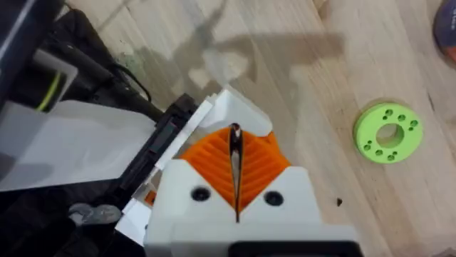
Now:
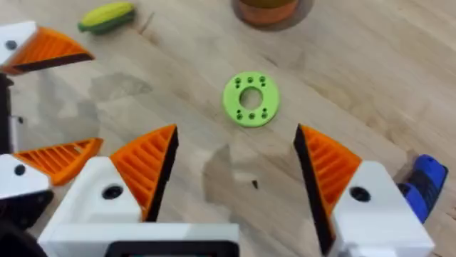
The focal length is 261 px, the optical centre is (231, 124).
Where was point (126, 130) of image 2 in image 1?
hidden
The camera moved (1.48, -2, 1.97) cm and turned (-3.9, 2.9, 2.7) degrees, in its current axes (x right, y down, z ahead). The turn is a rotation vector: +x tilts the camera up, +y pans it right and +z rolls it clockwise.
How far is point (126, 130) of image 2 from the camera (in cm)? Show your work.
Same point in image 1: hidden, so can't triangulate
Depth by eye ~ 38.8 cm
